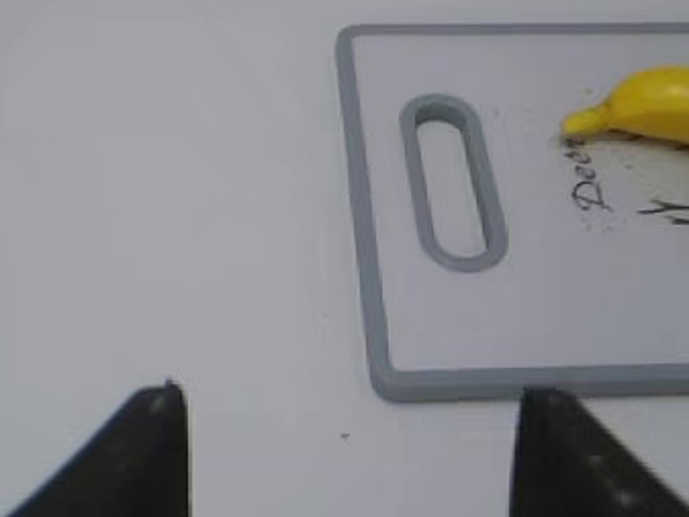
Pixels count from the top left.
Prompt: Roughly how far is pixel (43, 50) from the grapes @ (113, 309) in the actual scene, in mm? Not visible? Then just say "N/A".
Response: N/A

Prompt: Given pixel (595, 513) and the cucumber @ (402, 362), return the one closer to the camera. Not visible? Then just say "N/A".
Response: N/A

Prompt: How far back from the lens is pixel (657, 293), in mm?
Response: 437 millimetres

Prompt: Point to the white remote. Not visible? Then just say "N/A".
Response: N/A

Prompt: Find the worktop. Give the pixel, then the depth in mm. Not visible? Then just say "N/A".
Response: (1, 144), 480 millimetres

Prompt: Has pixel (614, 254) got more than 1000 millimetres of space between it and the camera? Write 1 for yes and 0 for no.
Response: 0

